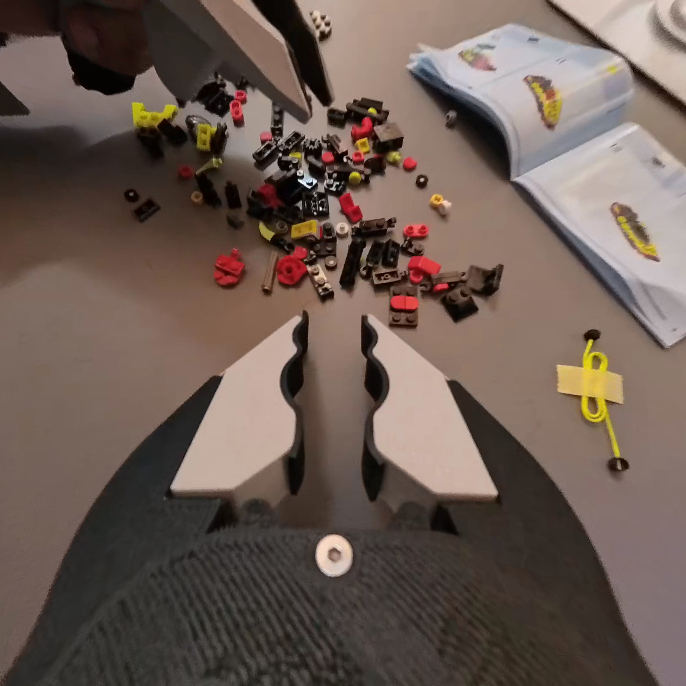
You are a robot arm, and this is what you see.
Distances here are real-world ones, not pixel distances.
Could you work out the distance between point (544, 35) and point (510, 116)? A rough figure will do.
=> ~12 cm
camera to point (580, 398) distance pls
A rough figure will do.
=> ~17 cm
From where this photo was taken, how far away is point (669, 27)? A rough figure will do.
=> ~25 cm
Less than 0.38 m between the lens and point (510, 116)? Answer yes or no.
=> yes
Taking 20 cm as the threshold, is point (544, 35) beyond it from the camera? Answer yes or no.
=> yes
